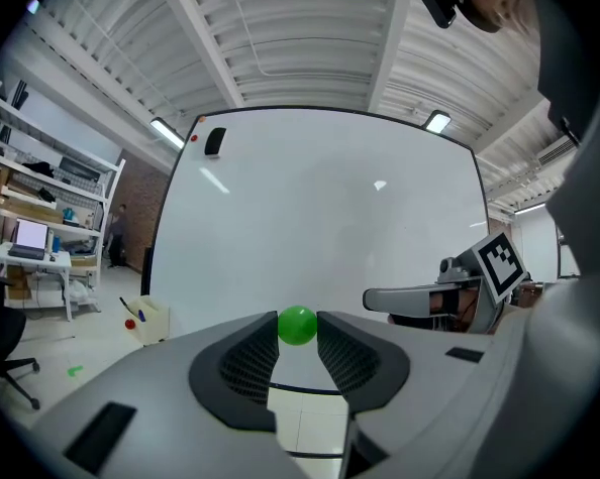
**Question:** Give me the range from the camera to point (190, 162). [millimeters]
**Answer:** I'd estimate 442 millimeters.

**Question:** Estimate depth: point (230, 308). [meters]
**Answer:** Looks like 0.371 meters.

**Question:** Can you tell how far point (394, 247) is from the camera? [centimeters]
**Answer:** About 36.7 centimeters.

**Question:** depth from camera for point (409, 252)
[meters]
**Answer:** Maybe 0.363 meters.

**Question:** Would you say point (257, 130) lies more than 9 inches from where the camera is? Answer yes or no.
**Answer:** yes

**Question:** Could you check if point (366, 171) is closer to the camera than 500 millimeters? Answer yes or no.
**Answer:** yes

